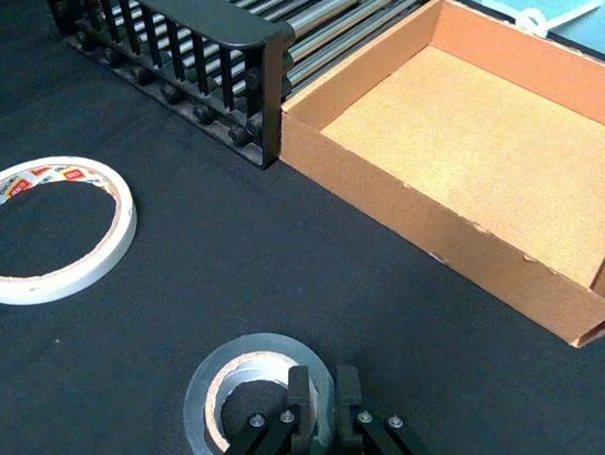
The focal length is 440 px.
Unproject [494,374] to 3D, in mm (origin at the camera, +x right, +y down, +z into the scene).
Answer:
(90, 69, 200)

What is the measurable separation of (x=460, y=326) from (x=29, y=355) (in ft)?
0.67

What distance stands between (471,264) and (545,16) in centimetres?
31.7

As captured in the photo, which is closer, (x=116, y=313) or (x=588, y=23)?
(x=116, y=313)

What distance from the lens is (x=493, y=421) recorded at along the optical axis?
0.613 feet

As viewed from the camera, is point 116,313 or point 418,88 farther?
point 418,88

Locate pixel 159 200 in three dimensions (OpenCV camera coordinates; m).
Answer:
(-0.083, -0.016, 0.255)

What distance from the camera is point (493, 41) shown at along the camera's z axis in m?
0.35

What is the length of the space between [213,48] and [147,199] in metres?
0.14

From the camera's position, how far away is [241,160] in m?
0.28

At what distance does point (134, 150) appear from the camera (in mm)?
280

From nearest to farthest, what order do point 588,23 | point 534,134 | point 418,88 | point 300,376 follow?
point 300,376 < point 534,134 < point 418,88 < point 588,23

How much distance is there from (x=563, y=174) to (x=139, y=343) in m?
0.28

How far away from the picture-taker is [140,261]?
22.9 centimetres

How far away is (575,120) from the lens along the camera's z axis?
0.33 m

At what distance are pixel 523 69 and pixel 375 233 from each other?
206 mm

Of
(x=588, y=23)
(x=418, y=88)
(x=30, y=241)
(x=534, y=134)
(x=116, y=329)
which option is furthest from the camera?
(x=588, y=23)

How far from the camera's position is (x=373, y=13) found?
30.1 cm

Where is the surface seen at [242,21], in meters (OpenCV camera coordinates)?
(-0.029, -0.098, 0.213)

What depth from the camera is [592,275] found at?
23.9 centimetres

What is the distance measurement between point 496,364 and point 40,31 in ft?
1.34

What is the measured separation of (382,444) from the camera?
0.463 ft

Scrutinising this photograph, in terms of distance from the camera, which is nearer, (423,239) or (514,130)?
(423,239)
